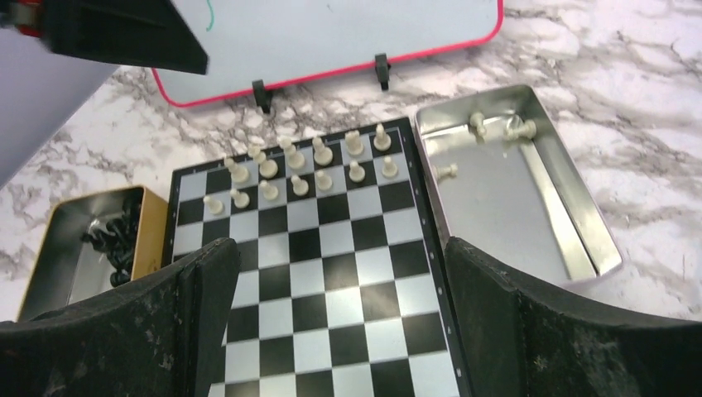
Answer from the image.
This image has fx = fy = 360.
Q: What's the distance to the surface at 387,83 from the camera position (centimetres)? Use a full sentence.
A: In camera coordinates, the surface at 387,83 has a depth of 42.5 cm.
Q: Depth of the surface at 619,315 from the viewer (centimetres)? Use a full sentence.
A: Measured from the camera, the surface at 619,315 is 6.8 cm away.
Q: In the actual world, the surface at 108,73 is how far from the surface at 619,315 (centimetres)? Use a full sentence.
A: The direct distance between the surface at 108,73 and the surface at 619,315 works out to 73.5 cm.
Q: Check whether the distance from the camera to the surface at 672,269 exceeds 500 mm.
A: No.
